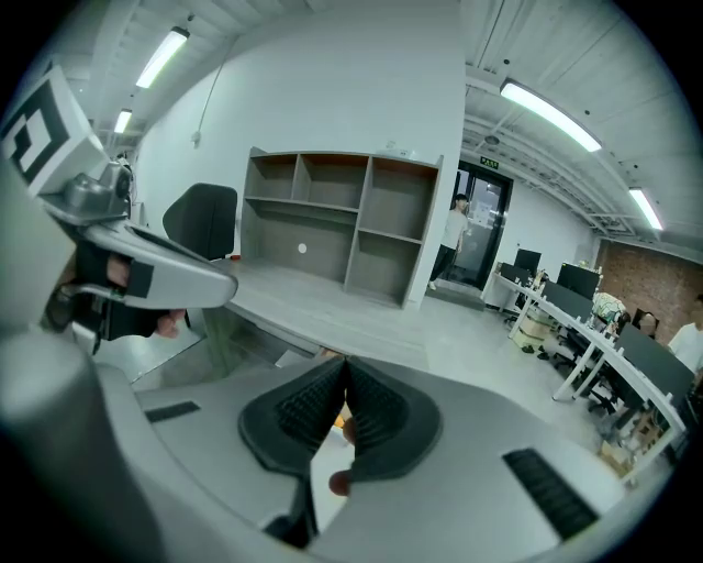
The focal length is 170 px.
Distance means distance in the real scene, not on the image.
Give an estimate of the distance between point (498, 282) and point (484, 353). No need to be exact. 201cm
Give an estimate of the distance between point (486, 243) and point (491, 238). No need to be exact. 16cm
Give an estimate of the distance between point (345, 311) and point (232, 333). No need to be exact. 77cm
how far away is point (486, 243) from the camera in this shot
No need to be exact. 273cm
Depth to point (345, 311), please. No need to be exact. 56cm
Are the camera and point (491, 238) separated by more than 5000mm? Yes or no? No
